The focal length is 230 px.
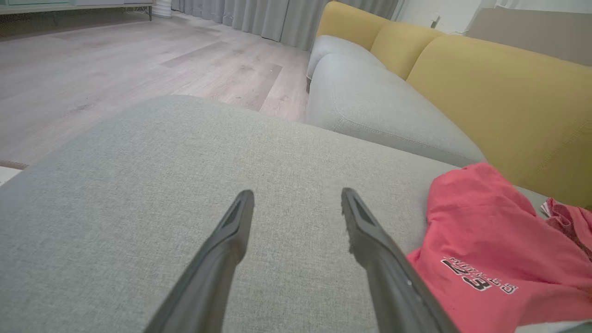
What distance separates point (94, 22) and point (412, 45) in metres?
2.562

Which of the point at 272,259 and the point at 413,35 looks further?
the point at 413,35

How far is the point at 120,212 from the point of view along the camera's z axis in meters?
0.197

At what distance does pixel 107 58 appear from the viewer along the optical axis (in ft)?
4.316

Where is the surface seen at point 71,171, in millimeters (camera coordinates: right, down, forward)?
(-231, -6, 223)

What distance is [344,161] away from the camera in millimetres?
351

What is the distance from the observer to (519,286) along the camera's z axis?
19.4cm

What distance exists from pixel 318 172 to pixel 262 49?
2.815 meters

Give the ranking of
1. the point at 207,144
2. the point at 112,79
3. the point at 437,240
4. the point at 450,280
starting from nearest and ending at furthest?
the point at 450,280 → the point at 437,240 → the point at 207,144 → the point at 112,79

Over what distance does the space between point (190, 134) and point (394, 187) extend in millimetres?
299

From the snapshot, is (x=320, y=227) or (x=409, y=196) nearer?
(x=320, y=227)

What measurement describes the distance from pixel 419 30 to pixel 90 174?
201.2 centimetres

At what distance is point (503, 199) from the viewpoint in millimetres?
248

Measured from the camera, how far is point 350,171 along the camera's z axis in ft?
1.087

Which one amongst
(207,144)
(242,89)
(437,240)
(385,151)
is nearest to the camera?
(437,240)

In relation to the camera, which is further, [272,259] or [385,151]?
[385,151]

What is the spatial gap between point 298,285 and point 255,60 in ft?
7.606

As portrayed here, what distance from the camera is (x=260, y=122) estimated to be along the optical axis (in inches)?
15.73

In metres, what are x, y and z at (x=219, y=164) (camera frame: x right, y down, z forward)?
(-0.092, -0.015, 0.274)

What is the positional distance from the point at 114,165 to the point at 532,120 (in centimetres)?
101.6

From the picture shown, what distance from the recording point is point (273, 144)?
1.118ft

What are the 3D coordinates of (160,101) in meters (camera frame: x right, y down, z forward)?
(-0.237, -0.132, 0.391)

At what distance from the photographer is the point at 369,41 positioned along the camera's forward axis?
8.143 feet
